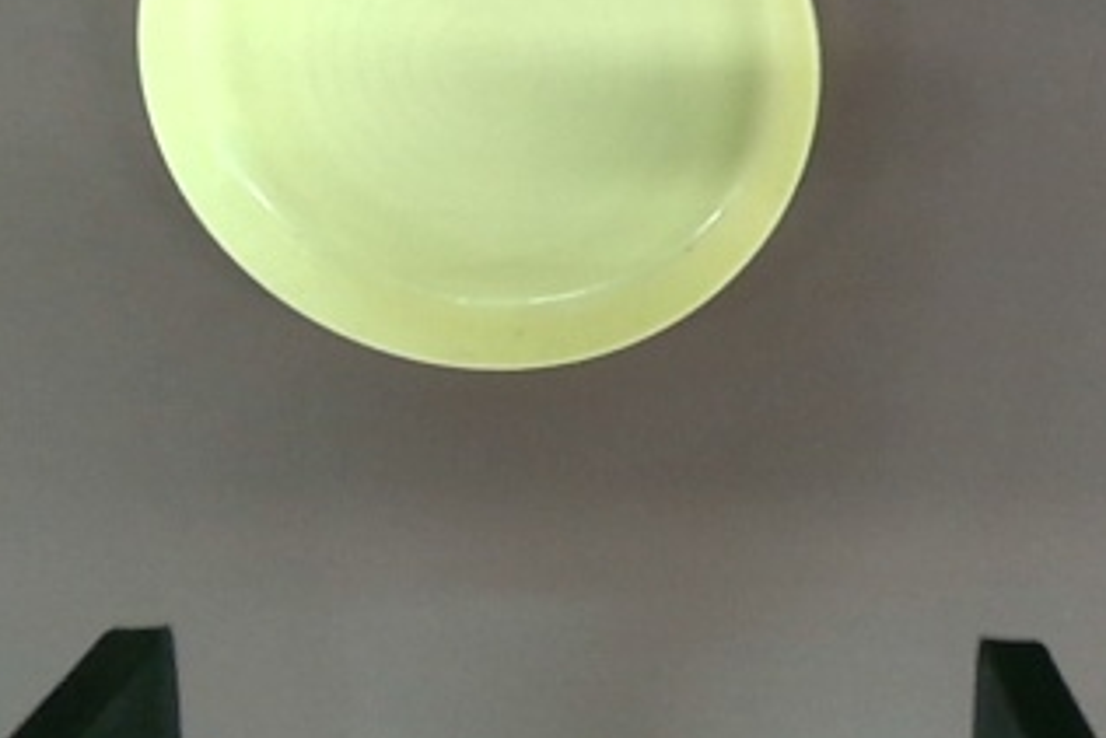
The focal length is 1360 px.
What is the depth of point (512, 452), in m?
0.448
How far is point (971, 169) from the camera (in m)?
0.403
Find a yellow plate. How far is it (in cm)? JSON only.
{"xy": [477, 19], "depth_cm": 38.1}
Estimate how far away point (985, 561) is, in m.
0.469
